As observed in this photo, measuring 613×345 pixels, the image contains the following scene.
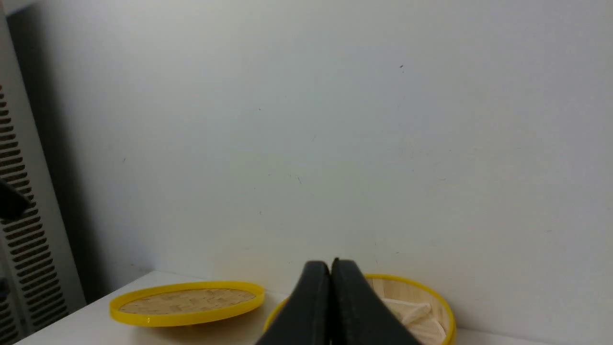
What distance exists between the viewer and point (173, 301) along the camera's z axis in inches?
32.02

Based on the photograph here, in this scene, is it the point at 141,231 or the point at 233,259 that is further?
the point at 141,231

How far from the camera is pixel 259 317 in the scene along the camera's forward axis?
0.77 metres

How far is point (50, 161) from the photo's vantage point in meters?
1.15

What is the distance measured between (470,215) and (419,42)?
0.799 feet

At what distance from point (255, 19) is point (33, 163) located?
67.2 centimetres

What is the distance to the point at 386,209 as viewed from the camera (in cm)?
66.7

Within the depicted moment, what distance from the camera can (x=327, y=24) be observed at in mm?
628

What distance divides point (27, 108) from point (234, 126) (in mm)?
563

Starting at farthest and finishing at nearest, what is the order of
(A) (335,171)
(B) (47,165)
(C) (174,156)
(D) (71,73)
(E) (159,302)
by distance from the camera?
(B) (47,165), (D) (71,73), (C) (174,156), (E) (159,302), (A) (335,171)

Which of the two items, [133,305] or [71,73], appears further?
[71,73]

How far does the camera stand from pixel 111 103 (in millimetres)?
942

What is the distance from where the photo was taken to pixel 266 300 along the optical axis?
83.0cm

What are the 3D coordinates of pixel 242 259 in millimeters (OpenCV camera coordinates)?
(-147, 160, 873)

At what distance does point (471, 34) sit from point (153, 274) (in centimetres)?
86.8

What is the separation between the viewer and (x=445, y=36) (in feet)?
1.81

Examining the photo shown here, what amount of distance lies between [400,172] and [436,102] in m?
0.11

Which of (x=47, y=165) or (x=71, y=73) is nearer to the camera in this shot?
(x=71, y=73)

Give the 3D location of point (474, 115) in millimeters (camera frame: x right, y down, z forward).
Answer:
(205, -84, 561)

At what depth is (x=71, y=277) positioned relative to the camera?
1.07m

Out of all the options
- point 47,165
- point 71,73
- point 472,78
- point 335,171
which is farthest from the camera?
point 47,165

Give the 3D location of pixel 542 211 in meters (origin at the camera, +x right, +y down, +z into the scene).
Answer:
(0.287, 0.039, 0.552)

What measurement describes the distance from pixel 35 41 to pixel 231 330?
820mm
